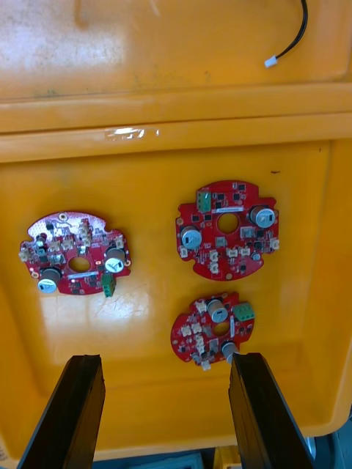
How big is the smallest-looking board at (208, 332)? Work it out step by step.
True size ≈ 9.1 cm
Opposite edges: (183, 361), (238, 298)
Size in pixels = √((238 - 183)² + (361 - 298)²) = 84 px
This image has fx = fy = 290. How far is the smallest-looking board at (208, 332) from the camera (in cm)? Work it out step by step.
Depth = focal length · true size / size in pixels = 290 · 9.1 / 84 = 31.4 cm
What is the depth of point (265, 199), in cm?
25.1
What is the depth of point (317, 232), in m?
0.272
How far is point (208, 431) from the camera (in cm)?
29.0
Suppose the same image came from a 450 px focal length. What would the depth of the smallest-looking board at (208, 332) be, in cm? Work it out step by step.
Depth = focal length · true size / size in pixels = 450 · 9.1 / 84 = 48.8 cm
